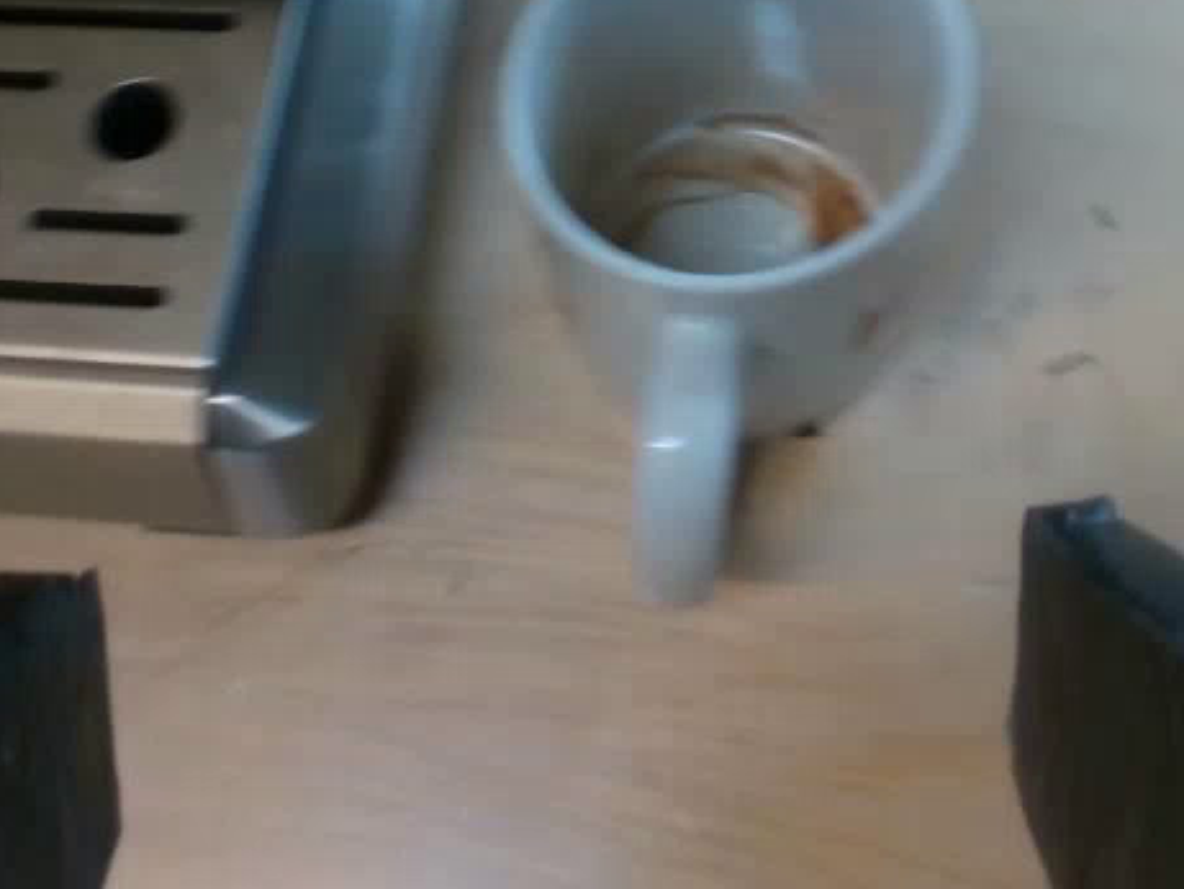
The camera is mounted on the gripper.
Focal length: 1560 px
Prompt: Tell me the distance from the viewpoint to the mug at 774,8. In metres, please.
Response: About 0.330 m

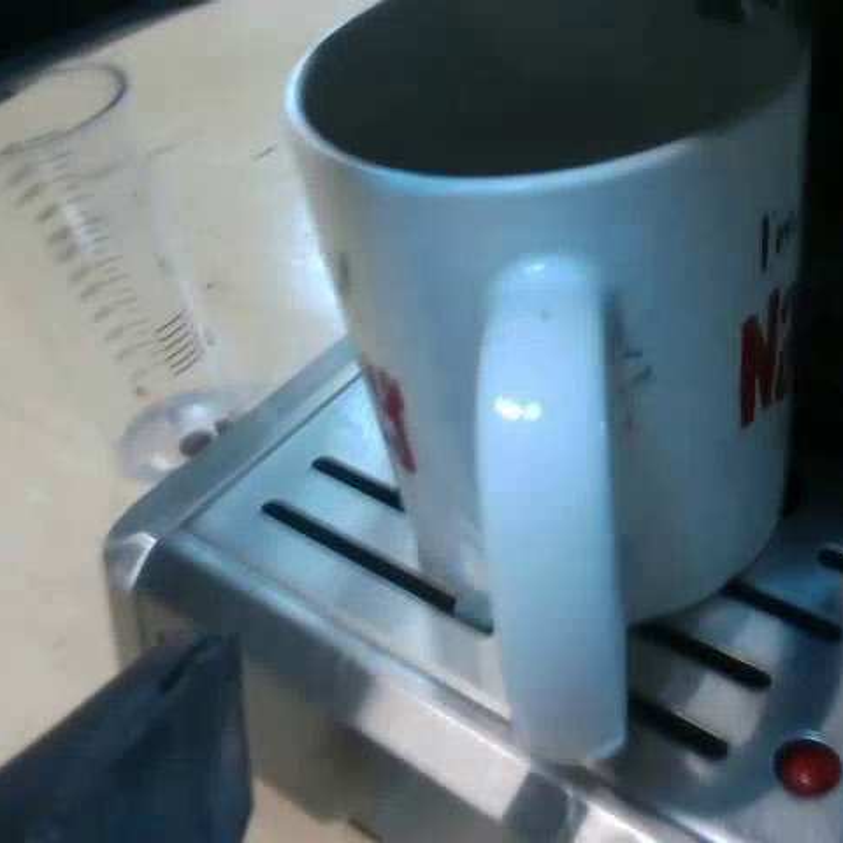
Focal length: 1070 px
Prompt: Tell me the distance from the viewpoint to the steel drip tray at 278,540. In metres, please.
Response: About 0.231 m

